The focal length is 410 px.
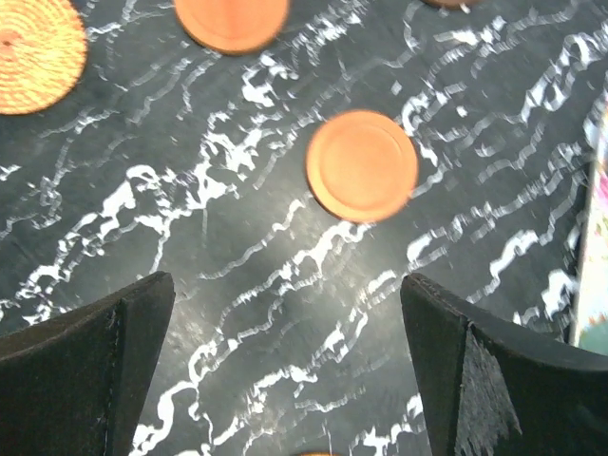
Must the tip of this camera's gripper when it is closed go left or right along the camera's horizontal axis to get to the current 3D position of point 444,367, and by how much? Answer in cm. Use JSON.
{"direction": "right", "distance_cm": 4.3}

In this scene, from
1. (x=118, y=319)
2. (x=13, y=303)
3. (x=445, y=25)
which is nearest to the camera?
(x=118, y=319)

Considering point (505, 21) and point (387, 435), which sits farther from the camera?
point (505, 21)

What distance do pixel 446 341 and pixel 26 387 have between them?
0.294 ft

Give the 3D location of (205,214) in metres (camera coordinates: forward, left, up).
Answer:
(0.322, 0.077, 0.011)

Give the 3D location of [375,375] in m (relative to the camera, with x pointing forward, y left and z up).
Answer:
(0.329, -0.058, -0.119)

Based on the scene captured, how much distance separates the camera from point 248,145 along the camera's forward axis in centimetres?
32.8

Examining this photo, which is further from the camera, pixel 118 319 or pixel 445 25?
pixel 445 25

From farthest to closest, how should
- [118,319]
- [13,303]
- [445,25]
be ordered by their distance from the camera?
[445,25] → [13,303] → [118,319]

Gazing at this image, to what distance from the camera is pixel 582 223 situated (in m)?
0.353

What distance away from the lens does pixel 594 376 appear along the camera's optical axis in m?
0.051

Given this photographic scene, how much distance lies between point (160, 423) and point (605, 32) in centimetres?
50.1

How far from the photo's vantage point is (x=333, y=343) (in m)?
0.327

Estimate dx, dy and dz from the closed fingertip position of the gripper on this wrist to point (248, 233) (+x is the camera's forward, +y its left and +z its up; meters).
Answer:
(0.176, 0.037, 0.015)

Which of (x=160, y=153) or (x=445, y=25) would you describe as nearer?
(x=160, y=153)

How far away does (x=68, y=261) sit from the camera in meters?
0.310

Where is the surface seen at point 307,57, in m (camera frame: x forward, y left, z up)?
(0.336, -0.003, 0.139)

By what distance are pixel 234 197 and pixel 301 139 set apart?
71 millimetres

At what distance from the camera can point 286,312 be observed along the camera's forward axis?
325 millimetres

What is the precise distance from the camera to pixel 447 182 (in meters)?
0.343

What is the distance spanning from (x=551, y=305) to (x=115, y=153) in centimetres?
37.8

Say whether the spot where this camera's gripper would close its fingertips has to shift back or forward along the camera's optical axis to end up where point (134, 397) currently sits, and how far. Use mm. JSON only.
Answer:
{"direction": "back", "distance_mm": 33}

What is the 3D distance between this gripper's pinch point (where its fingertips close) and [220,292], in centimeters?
18.3

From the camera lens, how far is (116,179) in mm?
317

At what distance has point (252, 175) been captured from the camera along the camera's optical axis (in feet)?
1.074

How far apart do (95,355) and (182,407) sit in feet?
0.815

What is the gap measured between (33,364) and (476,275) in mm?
330
